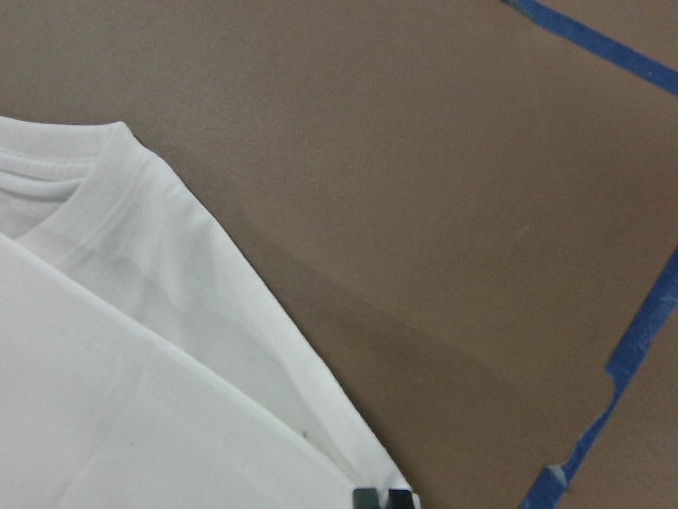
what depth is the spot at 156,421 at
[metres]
0.200 metres or so.
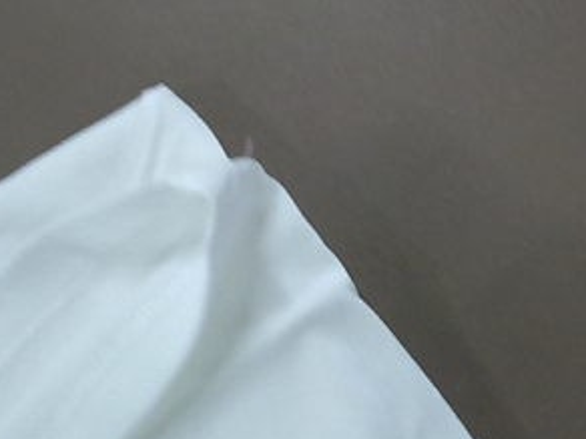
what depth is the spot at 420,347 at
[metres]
0.249 metres or so.
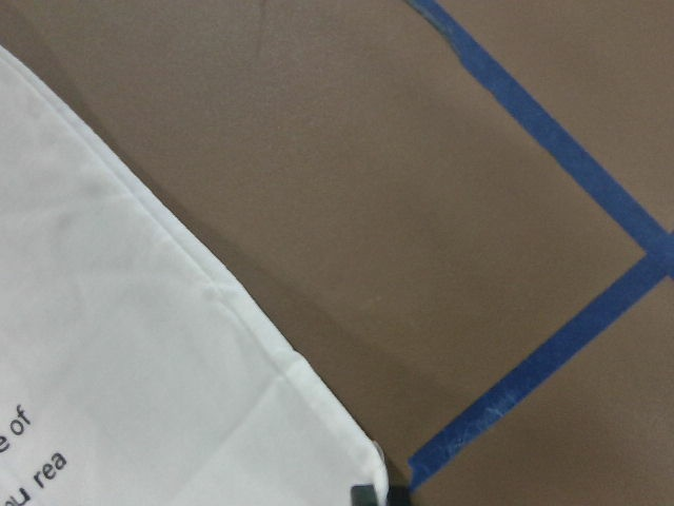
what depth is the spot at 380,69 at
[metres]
0.193 metres or so.
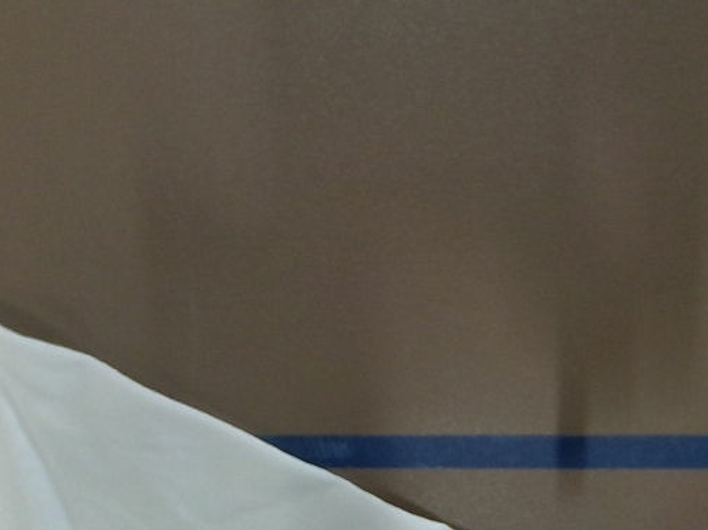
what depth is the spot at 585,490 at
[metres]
0.181 metres or so.
